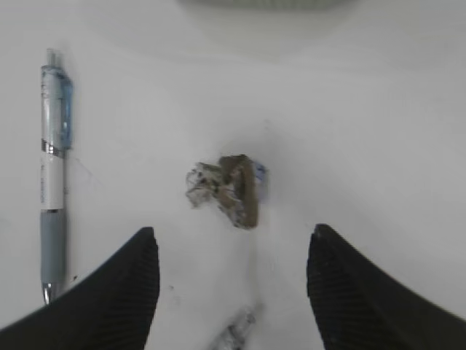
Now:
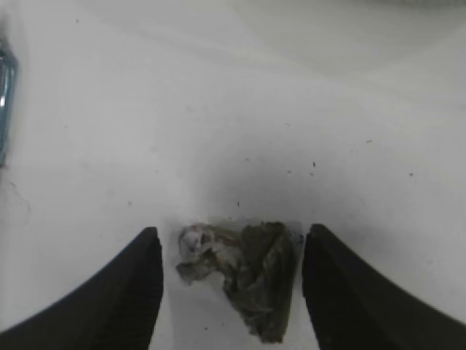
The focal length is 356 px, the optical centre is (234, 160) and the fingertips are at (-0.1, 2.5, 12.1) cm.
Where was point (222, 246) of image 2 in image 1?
[208, 171]
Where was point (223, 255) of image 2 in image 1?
[209, 175]
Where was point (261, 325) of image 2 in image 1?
[238, 217]
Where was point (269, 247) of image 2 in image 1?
[235, 166]
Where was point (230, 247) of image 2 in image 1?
[213, 171]
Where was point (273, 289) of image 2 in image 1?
[239, 189]
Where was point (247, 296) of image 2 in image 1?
[224, 193]
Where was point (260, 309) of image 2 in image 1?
[233, 200]
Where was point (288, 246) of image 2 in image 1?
[249, 167]
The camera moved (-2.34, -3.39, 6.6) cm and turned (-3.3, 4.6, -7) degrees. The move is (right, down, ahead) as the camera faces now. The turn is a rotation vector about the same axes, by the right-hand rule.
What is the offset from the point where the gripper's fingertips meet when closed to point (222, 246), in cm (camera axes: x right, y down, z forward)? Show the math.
Same point in image 1: (208, 171)
Lens distortion: small
Without the rotation = (208, 171) rotated by (3.3, -4.6, 7) degrees = (179, 145)
Parallax in y = 145 - 246 = -101 px
Pixels from centre = 145 - 160 = -15 px
Depth = (focal length * move down - pixels from centre * move ahead) / parallax = (356 * (-3.39) - (-15) * 6.6) / (-101) = (-1206.84 - (-99)) / (-101) = -1107.84 / (-101) = 11.0 cm
Right of the camera = (x - centre x) * depth / focal length = (222 - 234) * 11.0 / 356 = -0.4 cm
Down from the camera = (y - centre y) * depth / focal length = (246 - 160) * 11.0 / 356 = 2.7 cm
From the fingertips = (right, down, depth) - fingertips = (-0.4, 2.7, 11.0) - (-0.1, 2.5, 12.1) = (-0.3, 0.2, -1.1) cm
If I closed now, would that point be between the fingertips? yes
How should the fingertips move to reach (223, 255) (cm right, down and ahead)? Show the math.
Same point in image 1: (209, 175)
Lens distortion: small
Without the rotation = (209, 175) rotated by (3.3, -4.6, 7) degrees = (180, 150)
Parallax in y = 150 - 255 = -105 px
Pixels from centre = 150 - 160 = -10 px
Depth = (focal length * move down - pixels from centre * move ahead) / parallax = (356 * (-3.39) - (-10) * 6.6) / (-105) = (-1206.84 - (-66)) / (-105) = -1140.84 / (-105) = 10.9 cm
Right of the camera = (x - centre x) * depth / focal length = (223 - 234) * 10.9 / 356 = -0.3 cm
Down from the camera = (y - centre y) * depth / focal length = (255 - 160) * 10.9 / 356 = 2.9 cm
From the fingertips = (right, down, depth) - fingertips = (-0.3, 2.9, 10.9) - (-0.1, 2.5, 12.1) = (-0.2, 0.4, -1.2) cm
If I closed now, would that point be between the fingertips? yes
